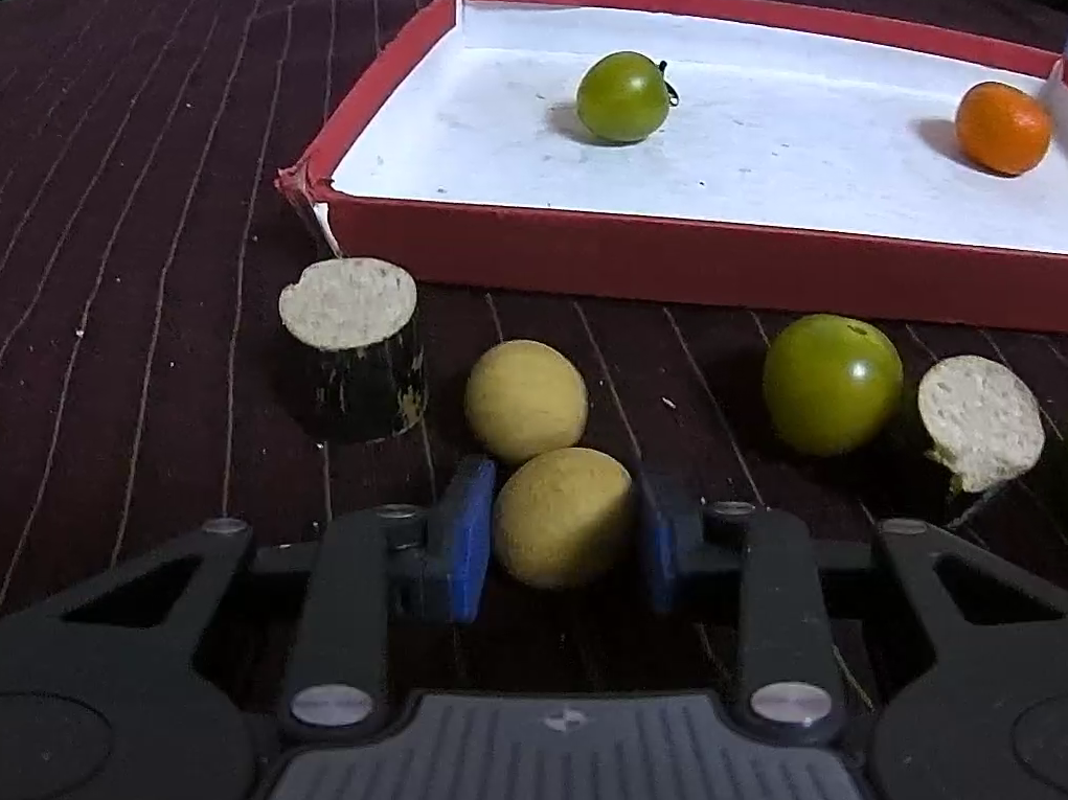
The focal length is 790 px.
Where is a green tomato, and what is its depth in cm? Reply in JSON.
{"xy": [626, 98], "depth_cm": 27.6}
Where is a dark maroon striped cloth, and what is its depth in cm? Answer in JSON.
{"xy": [4, 352], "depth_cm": 19.0}
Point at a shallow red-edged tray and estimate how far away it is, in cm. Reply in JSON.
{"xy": [807, 178], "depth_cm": 27.7}
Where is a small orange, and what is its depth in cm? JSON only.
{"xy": [1003, 127], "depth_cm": 27.4}
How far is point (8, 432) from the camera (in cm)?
16.6
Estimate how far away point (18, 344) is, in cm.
19.3
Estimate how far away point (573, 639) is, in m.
0.138
